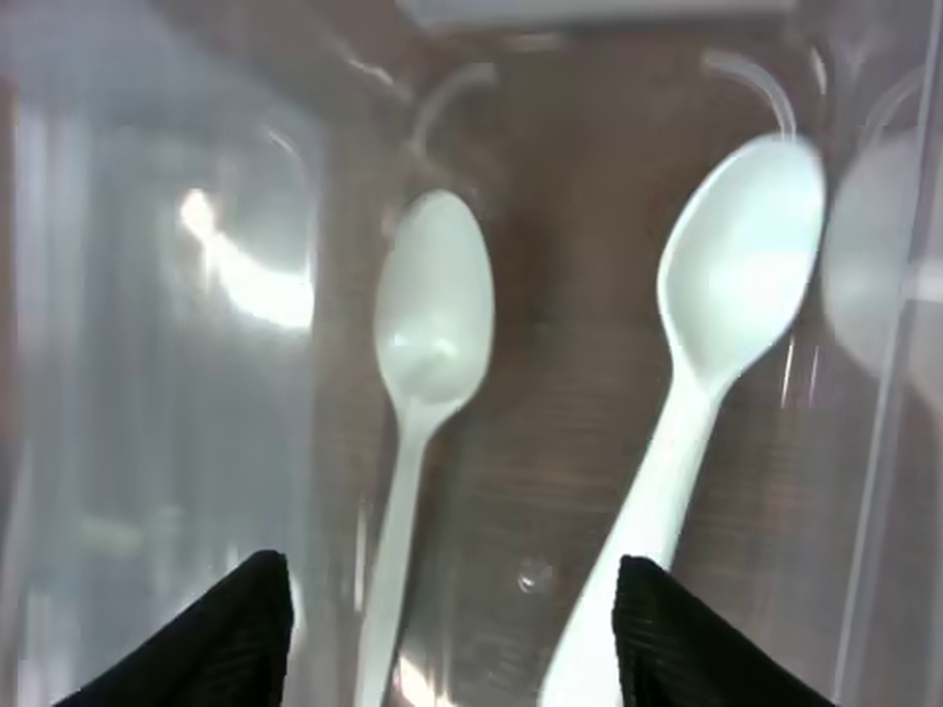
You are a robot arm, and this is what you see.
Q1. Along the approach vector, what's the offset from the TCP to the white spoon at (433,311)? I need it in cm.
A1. 10.7 cm

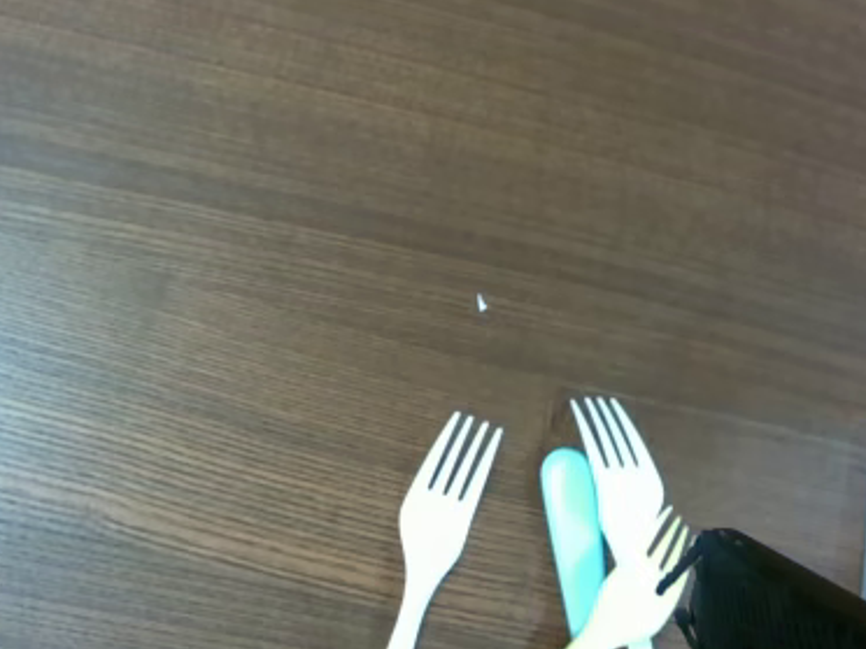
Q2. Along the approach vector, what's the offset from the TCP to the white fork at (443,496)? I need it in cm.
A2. 15.6 cm

